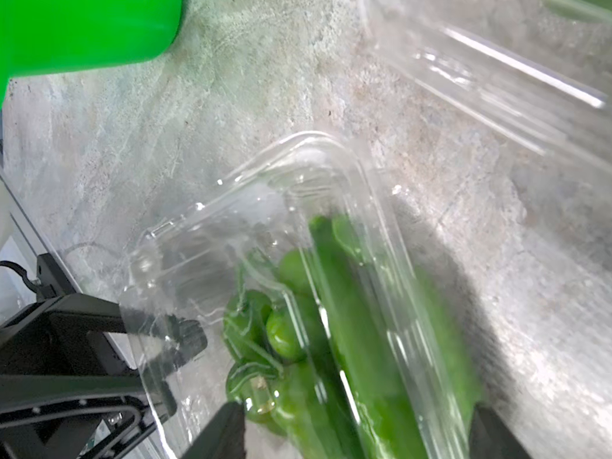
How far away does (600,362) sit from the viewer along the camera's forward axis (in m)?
0.12

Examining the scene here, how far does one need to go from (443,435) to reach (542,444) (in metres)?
0.04

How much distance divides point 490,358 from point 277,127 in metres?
0.14

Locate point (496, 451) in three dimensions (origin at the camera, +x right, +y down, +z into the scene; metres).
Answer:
(0.037, 0.040, 0.074)

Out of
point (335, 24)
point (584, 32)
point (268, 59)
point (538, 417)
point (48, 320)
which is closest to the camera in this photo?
point (584, 32)

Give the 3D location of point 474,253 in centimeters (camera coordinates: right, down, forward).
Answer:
(6.4, 0.9, 14.1)

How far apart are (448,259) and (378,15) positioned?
95mm

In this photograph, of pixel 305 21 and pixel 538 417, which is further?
pixel 305 21

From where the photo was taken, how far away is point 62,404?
0.18 meters

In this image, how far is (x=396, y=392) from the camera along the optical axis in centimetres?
13.8

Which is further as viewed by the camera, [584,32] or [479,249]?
[479,249]

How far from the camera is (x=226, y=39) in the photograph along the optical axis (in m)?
0.21

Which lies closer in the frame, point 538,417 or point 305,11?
point 538,417

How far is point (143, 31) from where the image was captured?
0.21 m

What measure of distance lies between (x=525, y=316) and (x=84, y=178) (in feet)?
1.19

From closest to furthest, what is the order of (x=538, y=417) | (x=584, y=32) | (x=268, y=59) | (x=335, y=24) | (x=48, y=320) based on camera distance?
1. (x=584, y=32)
2. (x=538, y=417)
3. (x=335, y=24)
4. (x=268, y=59)
5. (x=48, y=320)

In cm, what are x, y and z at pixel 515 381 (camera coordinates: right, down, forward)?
(7.8, 5.3, 14.0)

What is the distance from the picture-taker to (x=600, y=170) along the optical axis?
0.11m

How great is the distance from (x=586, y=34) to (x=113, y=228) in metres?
0.34

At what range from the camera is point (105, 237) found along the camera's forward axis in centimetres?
36.2

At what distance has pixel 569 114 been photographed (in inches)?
4.36

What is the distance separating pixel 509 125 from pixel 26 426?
214mm

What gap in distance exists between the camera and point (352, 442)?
5.70 inches
